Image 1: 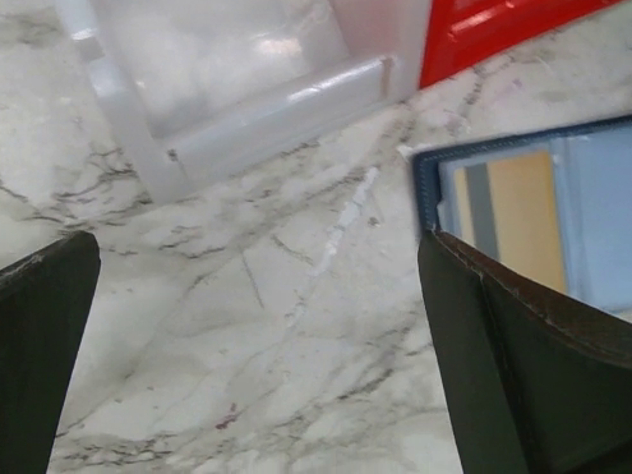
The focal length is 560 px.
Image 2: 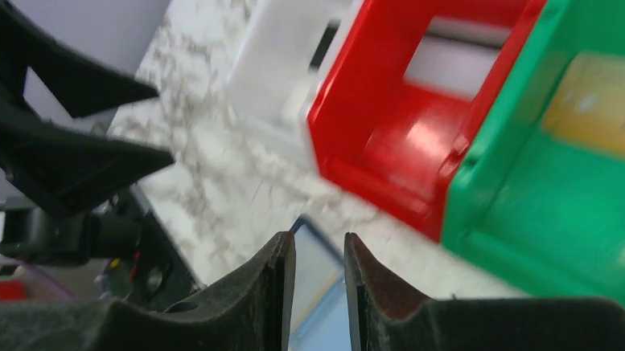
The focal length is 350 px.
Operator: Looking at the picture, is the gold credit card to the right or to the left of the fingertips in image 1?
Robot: right
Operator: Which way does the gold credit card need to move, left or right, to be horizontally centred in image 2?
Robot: left
